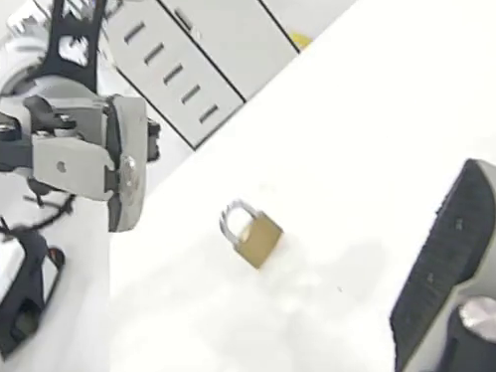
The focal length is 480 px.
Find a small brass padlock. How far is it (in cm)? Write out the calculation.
Position in the image: (252, 235)
Endpoints: (225, 206), (272, 253)
Span in the image = √((272 − 225)² + (253 − 206)²) = 66 px
True span ≈ 6.0 cm
Distance from the camera = focal length × true span / span in the image = 480 × 6.0 / 66 = 43.6 cm
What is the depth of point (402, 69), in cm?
48.1
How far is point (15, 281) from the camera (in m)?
1.934
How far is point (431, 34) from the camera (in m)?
0.482
